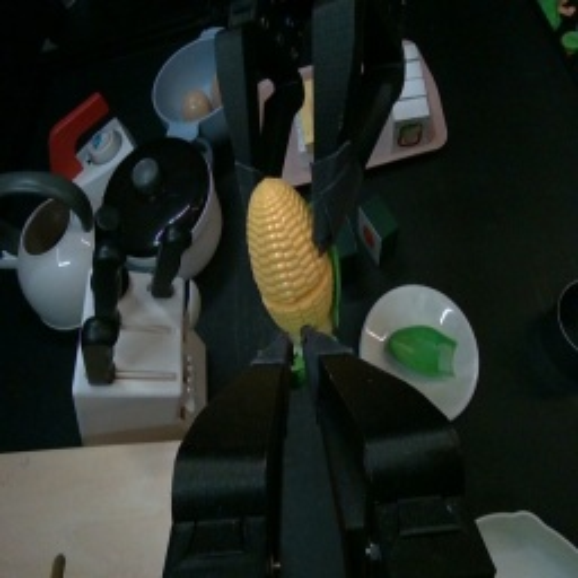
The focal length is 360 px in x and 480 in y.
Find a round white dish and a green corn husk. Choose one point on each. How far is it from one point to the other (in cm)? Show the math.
Round white dish: pixel (407, 305), depth ~ 32.7 cm
Green corn husk: pixel (425, 351), depth ~ 30.3 cm
Difference across the image ~ 2.9 cm
Depth difference = 32.7 - 30.3 = 2.4 cm
Total distance = sqrt(difference across the image**2 + depth difference**2) = sqrt(2.9**2 + 2.4**2) = 3.8 cm
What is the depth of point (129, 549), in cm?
19.4
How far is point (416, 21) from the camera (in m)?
0.470
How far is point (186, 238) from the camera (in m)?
0.213
